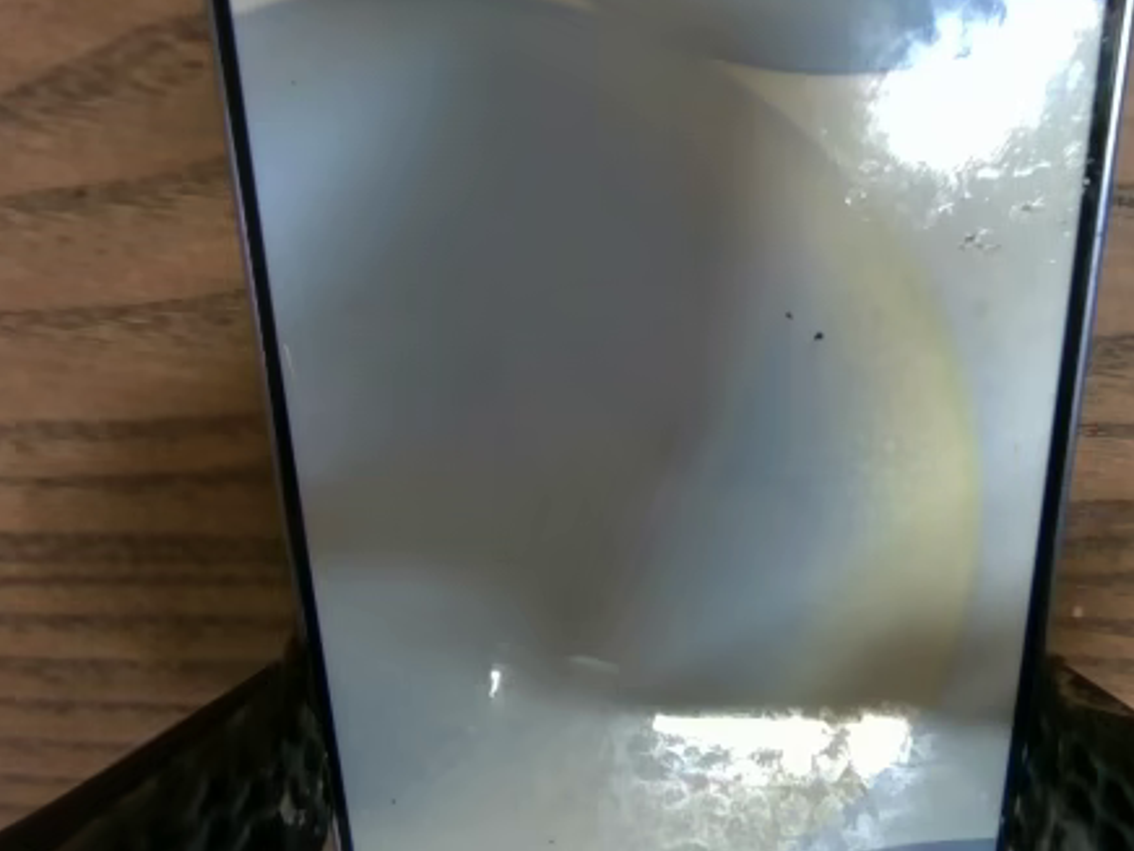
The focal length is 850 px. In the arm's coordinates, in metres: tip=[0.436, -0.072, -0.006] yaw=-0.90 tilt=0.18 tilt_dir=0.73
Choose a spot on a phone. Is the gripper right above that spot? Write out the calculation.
Phone: pixel (672, 183)
Going straight down, the gripper lands at: (674, 704)
Error right in the image ~ -0.001 m
Error up in the image ~ 0.057 m
Image right, in the arm's axes = (cos(yaw), sin(yaw)) = (cos(-0.90), sin(-0.90)) = (0.622, -0.783)
Image up, in the arm's axes = (-sin(yaw), cos(yaw)) = (0.783, 0.622)
Move = error right * image right + error up * image up = -0.001 * (0.622, -0.783) + 0.057 * (0.783, 0.622) = (0.044, 0.036) m
Target = tip + move = (0.436, -0.072) + (0.044, 0.036) = (0.480, -0.036) m
Distance to move = sqrt(0.044**2 + 0.036**2) = 0.057 m
Lined up (within 0.02 m)? 0.057 >= 0.02, so no
